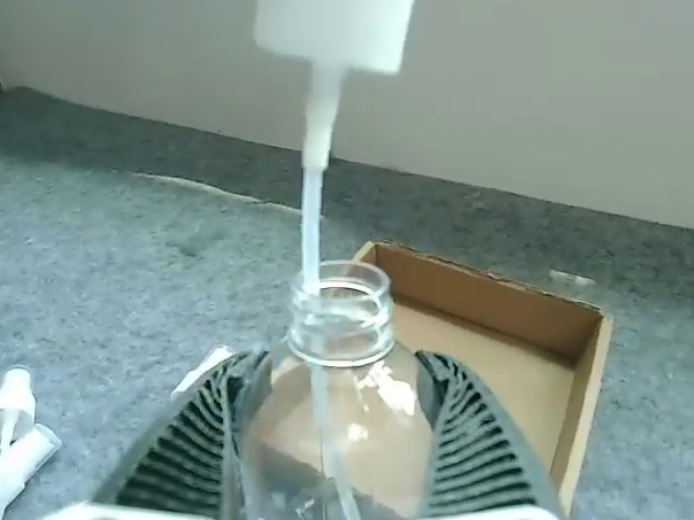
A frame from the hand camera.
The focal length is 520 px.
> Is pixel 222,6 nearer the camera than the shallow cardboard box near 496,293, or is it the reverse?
The shallow cardboard box near 496,293
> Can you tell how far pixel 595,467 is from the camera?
Roughly 26.4 centimeters
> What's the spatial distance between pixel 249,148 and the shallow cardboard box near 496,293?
Roughly 32.4 centimeters
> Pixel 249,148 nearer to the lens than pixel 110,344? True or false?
False
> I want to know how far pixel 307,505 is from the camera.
Roughly 9.7 centimeters
